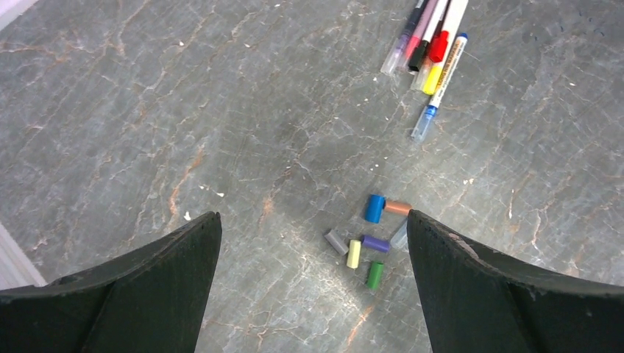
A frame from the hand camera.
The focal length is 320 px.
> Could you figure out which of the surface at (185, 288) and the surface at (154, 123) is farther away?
The surface at (154, 123)
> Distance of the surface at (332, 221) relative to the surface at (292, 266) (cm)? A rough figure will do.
7 centimeters
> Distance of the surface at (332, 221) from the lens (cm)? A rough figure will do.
37 centimeters
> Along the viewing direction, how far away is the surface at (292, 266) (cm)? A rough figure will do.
37 centimeters
